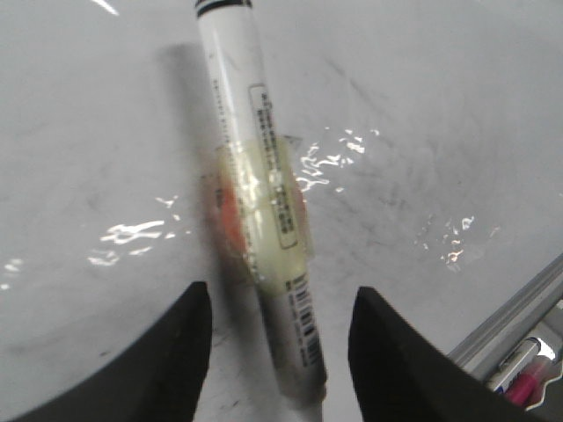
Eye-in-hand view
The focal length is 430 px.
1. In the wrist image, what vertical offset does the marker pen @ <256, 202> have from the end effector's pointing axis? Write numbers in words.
three centimetres up
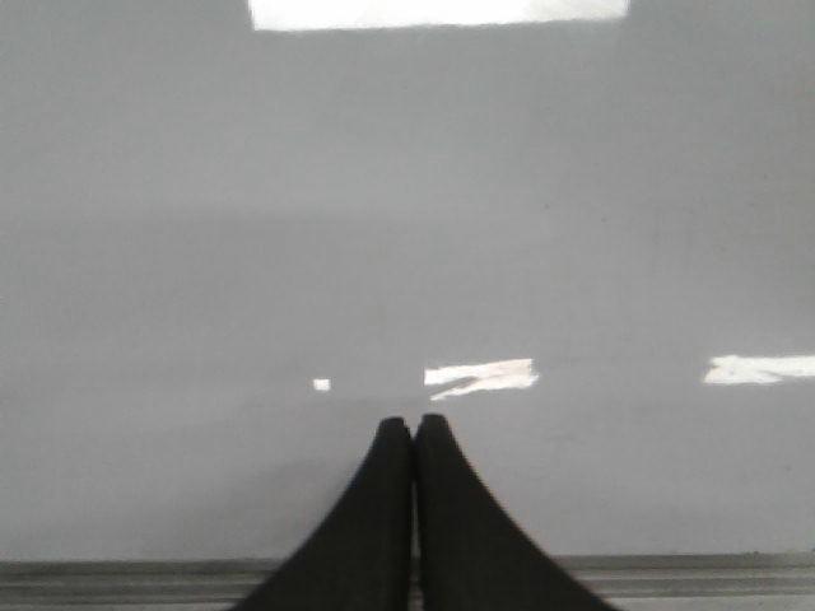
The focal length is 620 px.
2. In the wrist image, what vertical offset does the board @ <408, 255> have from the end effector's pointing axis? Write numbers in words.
three centimetres up
